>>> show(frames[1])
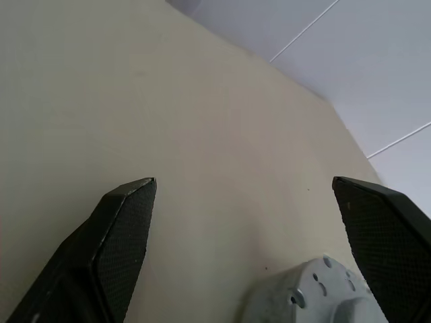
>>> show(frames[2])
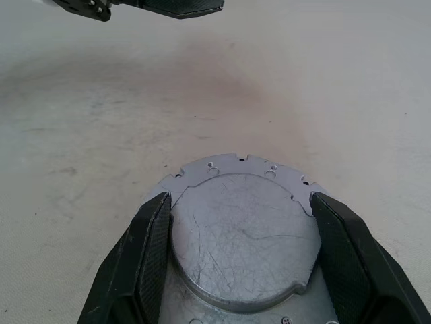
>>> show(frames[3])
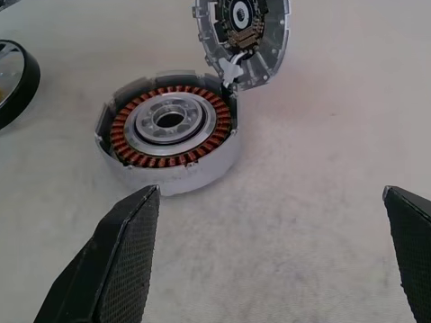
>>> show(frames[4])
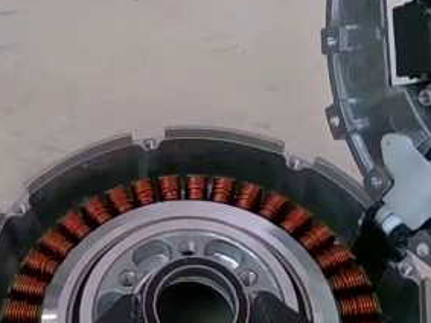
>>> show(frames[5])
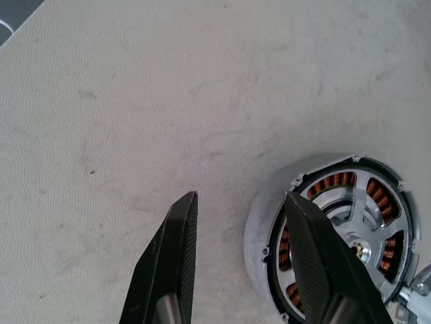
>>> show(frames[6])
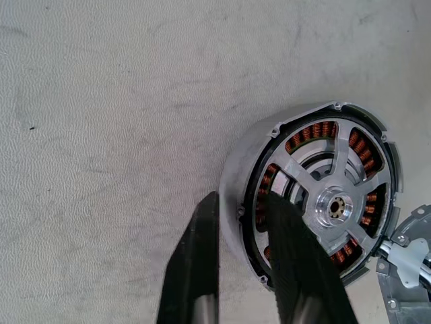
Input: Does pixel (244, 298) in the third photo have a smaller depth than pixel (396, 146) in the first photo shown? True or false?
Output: true
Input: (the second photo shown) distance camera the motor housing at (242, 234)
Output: around 9.6 cm
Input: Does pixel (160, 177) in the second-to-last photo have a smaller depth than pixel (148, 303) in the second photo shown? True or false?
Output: false
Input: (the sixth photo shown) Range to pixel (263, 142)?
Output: around 9.6 cm
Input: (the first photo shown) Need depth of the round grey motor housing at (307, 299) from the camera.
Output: around 11.6 cm
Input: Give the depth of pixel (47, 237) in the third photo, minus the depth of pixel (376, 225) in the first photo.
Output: 12.5 cm
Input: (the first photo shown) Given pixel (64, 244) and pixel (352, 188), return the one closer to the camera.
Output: pixel (64, 244)
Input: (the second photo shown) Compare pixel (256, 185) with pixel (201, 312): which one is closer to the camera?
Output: pixel (201, 312)
